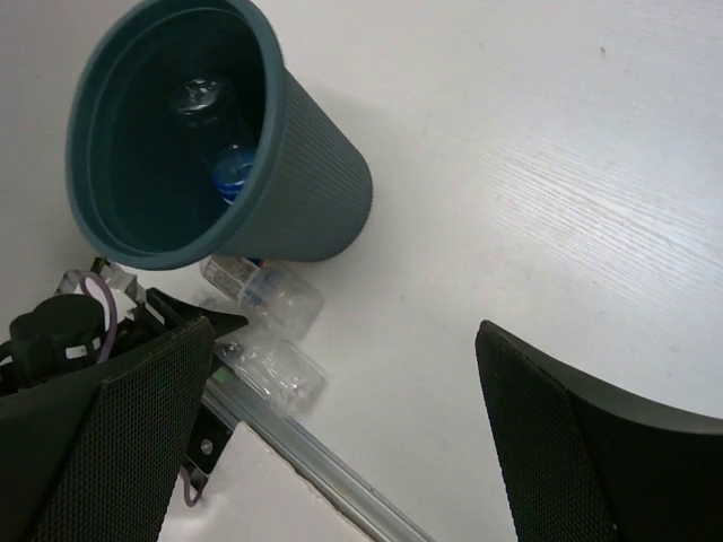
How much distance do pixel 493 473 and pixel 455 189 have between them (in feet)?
1.00

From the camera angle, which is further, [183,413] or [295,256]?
[295,256]

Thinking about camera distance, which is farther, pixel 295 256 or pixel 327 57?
pixel 327 57

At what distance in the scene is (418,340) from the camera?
49.8 cm

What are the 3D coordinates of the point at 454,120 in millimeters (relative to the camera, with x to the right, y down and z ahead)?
(106, -180, 502)

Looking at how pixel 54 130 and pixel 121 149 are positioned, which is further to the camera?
pixel 54 130

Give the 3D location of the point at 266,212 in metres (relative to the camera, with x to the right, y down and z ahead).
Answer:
(-0.075, -0.051, 0.347)

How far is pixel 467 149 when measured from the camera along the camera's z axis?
49.4 centimetres

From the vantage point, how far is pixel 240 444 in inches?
22.77

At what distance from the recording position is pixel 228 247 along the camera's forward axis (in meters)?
0.35

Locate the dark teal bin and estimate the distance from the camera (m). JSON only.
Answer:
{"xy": [311, 186], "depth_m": 0.386}

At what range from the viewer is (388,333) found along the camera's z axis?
0.51 meters

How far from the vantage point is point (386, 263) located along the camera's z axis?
52.2cm

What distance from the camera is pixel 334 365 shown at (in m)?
0.54

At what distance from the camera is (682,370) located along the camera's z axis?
0.40 meters

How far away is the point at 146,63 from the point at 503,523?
56.7cm

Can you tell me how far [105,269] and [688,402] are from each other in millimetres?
817

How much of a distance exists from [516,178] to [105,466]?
0.46m
